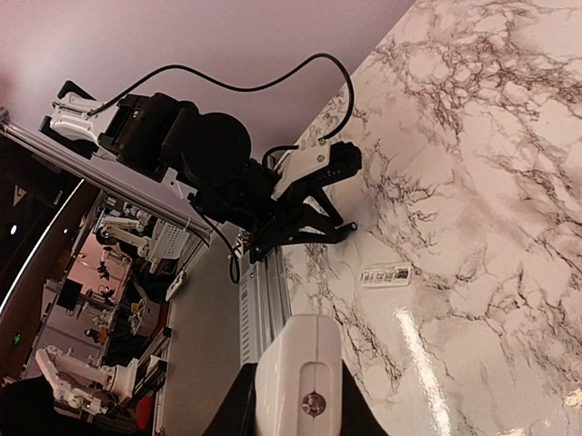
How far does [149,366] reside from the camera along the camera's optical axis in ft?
2.578

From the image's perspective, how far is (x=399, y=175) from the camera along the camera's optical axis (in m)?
0.343

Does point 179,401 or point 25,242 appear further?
point 25,242

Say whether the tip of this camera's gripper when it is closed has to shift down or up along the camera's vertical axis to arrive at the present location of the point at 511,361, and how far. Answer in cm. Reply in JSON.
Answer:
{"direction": "down", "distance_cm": 4.7}

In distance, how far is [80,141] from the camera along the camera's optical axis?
1.363 ft

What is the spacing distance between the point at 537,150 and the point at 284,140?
58.5 cm

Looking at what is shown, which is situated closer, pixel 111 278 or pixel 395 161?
pixel 395 161

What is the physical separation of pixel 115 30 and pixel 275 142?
0.459 m

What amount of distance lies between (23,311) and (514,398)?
4907mm

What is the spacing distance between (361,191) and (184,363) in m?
0.537

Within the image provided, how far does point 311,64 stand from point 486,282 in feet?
1.869

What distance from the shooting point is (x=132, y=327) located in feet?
7.408

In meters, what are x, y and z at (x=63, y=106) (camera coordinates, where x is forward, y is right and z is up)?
(0.350, -0.312, 0.155)

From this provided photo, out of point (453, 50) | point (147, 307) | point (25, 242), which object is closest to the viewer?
point (453, 50)

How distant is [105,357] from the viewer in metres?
2.545

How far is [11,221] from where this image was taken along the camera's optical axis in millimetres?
3510

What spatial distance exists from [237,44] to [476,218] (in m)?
0.568

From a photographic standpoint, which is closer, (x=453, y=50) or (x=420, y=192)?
(x=420, y=192)

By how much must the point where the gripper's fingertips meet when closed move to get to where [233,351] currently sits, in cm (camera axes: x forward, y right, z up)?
(37.8, -8.4, -16.8)

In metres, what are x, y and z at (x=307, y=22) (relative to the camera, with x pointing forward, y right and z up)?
(0.568, 0.050, 0.404)

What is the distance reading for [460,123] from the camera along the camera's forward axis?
0.291 meters

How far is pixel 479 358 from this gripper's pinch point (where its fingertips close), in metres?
0.170

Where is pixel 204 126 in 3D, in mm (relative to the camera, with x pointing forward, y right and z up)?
(237, -63, 71)

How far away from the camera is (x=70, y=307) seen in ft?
9.146

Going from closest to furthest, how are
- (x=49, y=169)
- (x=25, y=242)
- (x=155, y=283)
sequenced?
1. (x=49, y=169)
2. (x=155, y=283)
3. (x=25, y=242)

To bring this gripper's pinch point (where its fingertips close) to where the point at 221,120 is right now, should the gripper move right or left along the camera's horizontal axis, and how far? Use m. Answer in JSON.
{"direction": "left", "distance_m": 0.052}

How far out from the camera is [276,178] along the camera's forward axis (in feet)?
1.096
